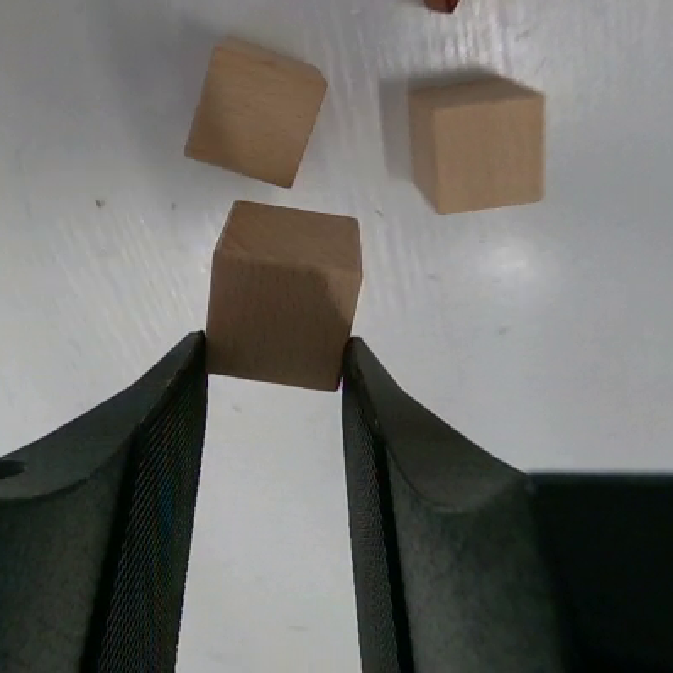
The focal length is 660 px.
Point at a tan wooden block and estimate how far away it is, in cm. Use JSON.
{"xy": [286, 262], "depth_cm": 13.2}
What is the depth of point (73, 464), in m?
0.078
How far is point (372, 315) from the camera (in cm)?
23.1
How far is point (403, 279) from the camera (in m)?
0.226
